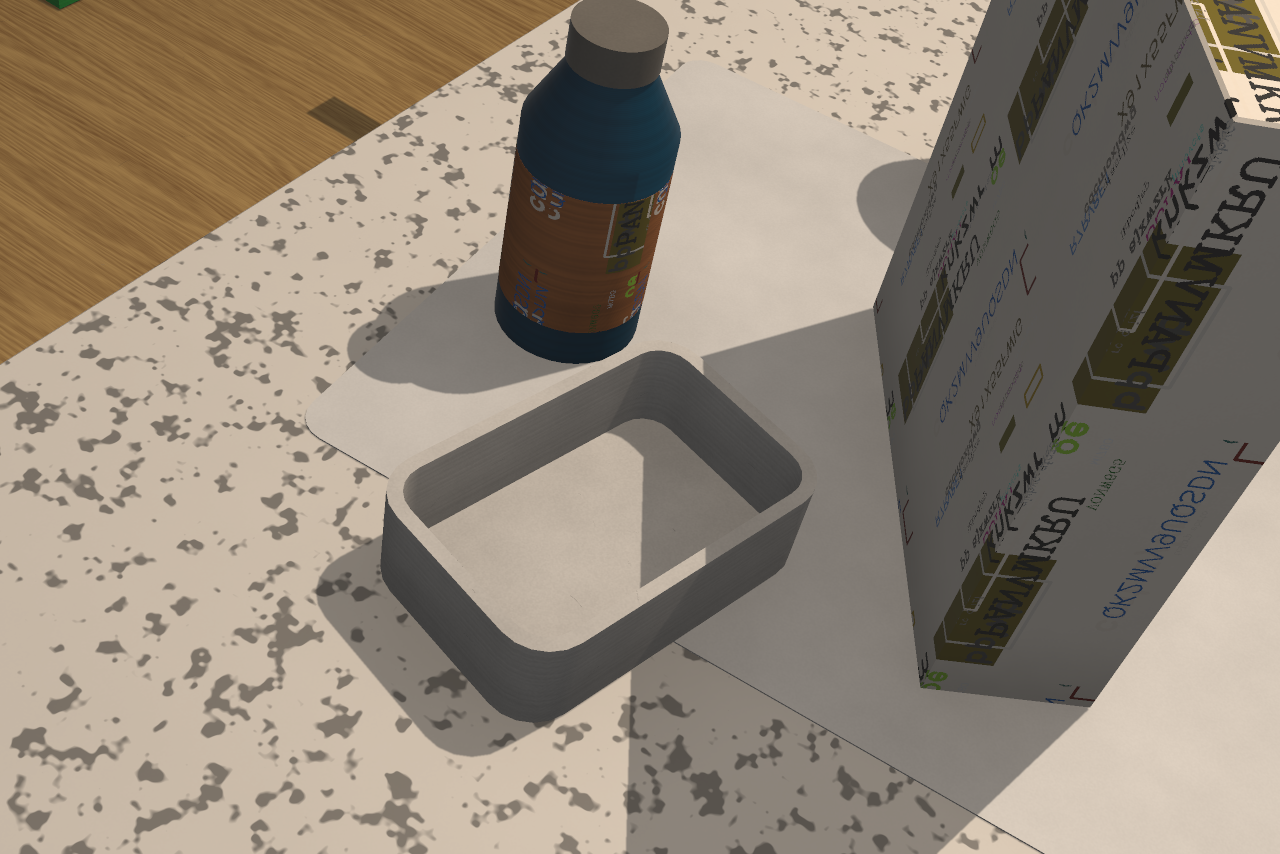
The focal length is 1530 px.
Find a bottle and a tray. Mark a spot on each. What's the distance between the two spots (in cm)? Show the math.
Bottle: pixel (589, 188), depth: about 47.3 cm
Tray: pixel (591, 525), depth: about 47.8 cm
Gap across the image: about 10.5 cm
Depth gap = 47.8 - 47.3 = 0.5 cm
Distance = sqrt(gap across the image^2 + depth gap^2) = sqrt(10.5^2 + 0.5^2) = 10.5 cm
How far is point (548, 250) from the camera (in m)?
0.495
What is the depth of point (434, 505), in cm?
46.0
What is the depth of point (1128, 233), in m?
0.353
